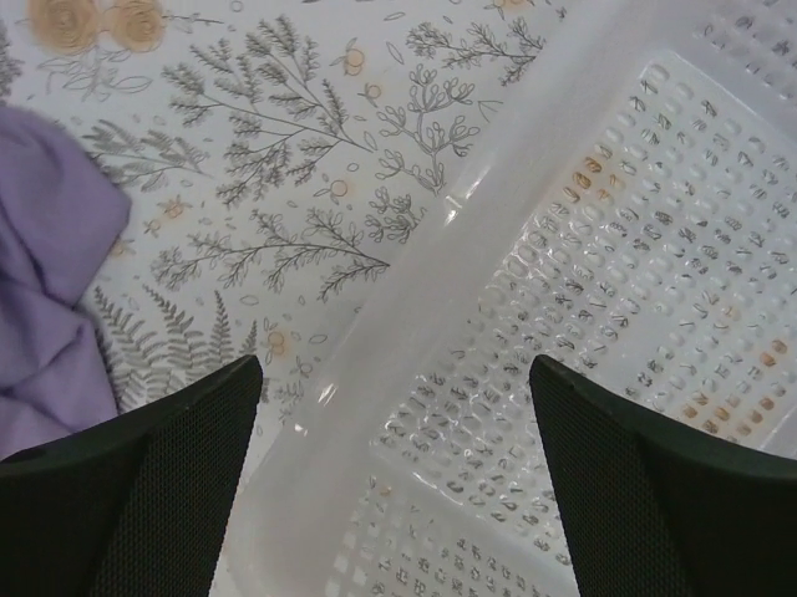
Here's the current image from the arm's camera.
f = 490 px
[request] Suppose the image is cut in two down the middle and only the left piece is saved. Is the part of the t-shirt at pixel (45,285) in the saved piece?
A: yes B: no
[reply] A
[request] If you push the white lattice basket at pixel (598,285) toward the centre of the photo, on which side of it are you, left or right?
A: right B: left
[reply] A
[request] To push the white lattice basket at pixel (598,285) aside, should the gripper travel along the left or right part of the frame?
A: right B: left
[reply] A
